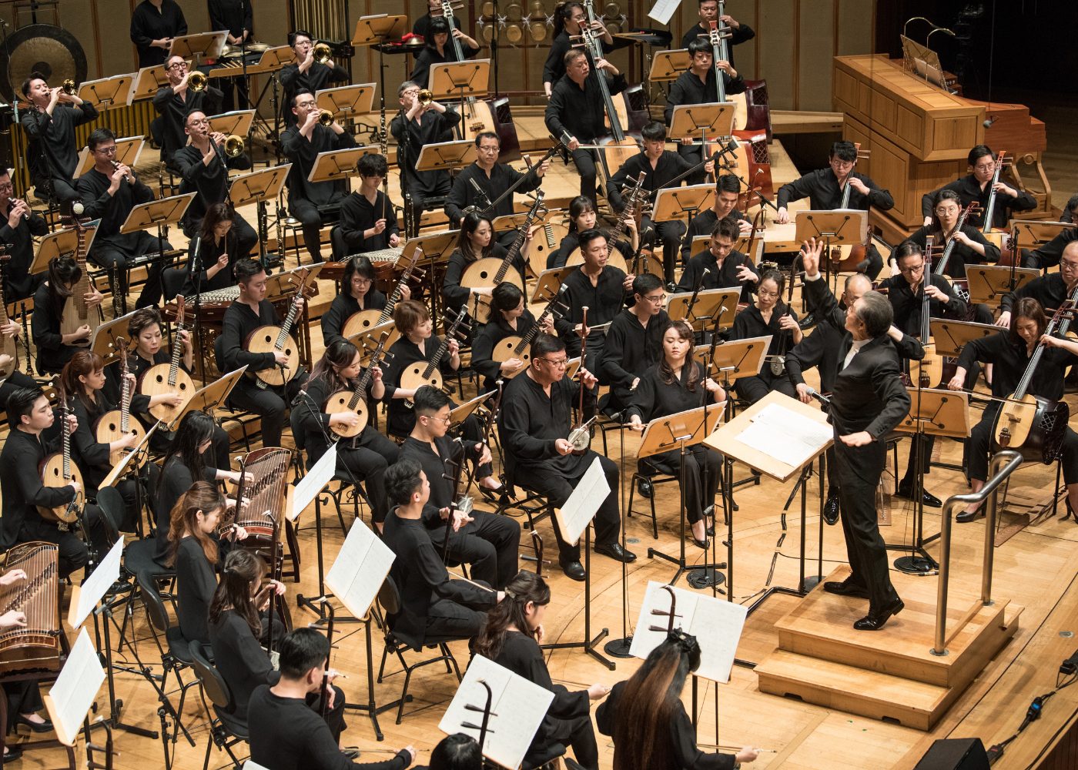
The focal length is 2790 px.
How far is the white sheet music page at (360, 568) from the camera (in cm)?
1114.8
